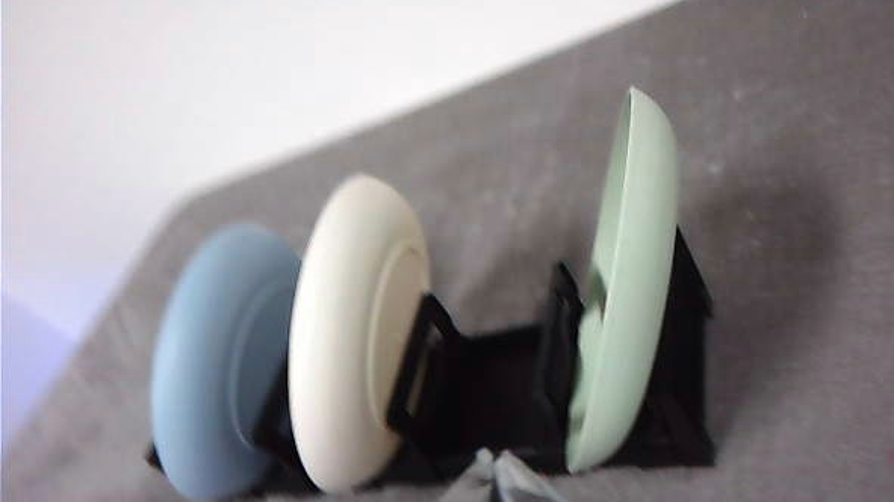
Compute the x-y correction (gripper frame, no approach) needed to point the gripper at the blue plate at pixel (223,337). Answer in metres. 0.172 metres to the left, then 0.082 metres down
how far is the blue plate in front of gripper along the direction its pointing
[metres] 0.291 metres
